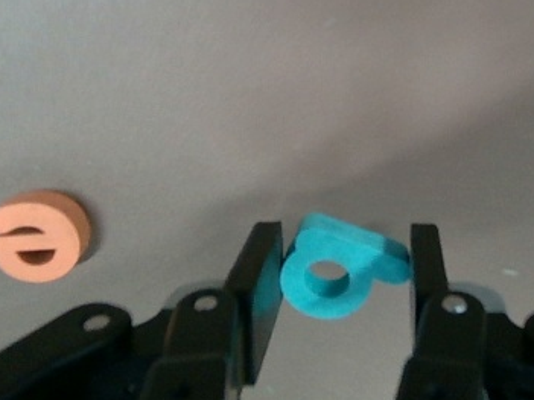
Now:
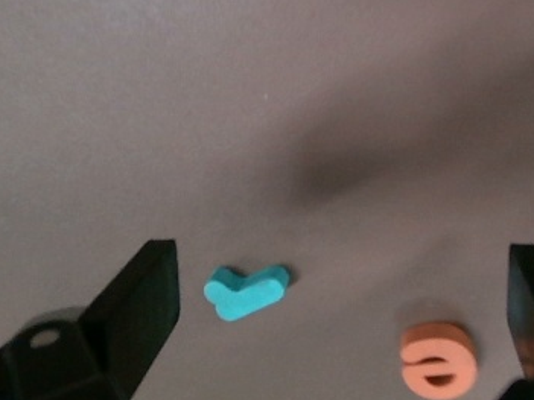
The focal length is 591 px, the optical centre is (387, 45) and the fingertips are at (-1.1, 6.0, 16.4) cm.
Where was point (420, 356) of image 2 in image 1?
[12, 224]
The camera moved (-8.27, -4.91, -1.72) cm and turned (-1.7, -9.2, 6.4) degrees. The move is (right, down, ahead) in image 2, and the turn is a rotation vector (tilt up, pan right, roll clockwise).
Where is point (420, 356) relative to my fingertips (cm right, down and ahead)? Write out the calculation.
Match in image 1: (12, 224)
Lens distortion: small
Corrected for the turn = (12, 224) rotated by (1.7, 9.2, -6.4) degrees = (155, 224)
Parallax in x = 155 - 420 = -265 px
Pixels from centre = 155 - 387 = -232 px
Depth = (focal length * move right - pixels from centre * move ahead) / parallax = (591 * (-8.27) - (-232) * (-1.72)) / (-265) = (-4887.57 - 399.04) / (-265) = -5286.61 / (-265) = 19.9 cm
Right of the camera = (x - centre x) * depth / focal length = (420 - 387) * 19.9 / 591 = 1.1 cm
Down from the camera = (y - centre y) * depth / focal length = (356 - 45) * 19.9 / 591 = 10.5 cm
Offset = (right, down, depth) - fingertips = (1.1, 10.5, 19.9) - (-1.1, 6.0, 16.4) = (2.2, 4.5, 3.5) cm
Between the fingers? no
